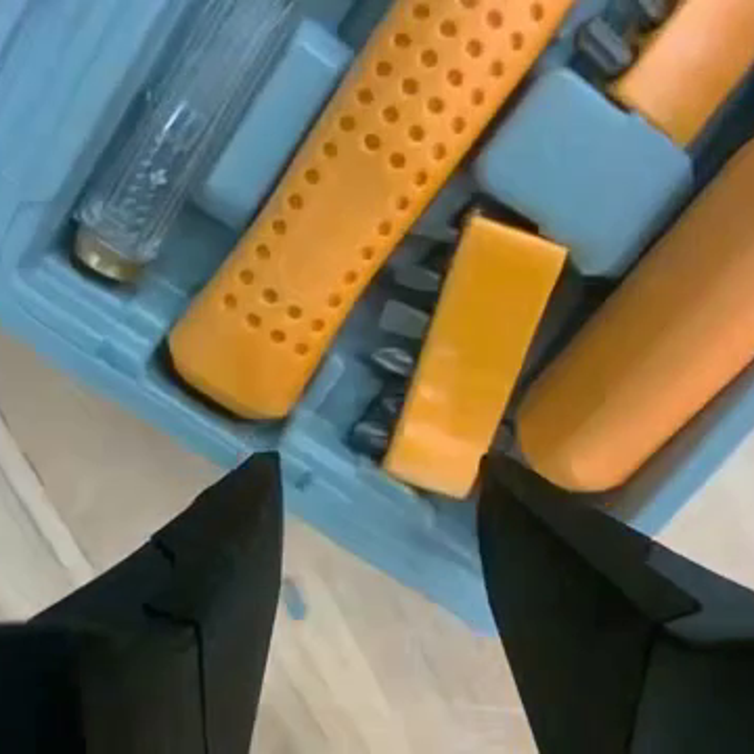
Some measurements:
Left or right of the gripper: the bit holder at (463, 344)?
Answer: right
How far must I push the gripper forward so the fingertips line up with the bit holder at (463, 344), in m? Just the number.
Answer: 0.013
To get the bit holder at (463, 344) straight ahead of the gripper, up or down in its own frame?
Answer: up
